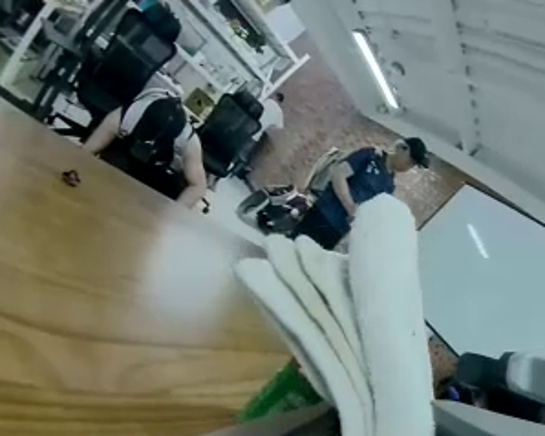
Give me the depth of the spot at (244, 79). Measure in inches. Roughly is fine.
141
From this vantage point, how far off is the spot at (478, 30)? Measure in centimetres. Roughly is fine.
183
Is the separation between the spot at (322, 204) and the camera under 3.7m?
Yes
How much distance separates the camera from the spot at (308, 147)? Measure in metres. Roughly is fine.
5.18
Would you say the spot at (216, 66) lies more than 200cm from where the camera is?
Yes
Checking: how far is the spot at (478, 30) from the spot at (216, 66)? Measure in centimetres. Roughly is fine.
269
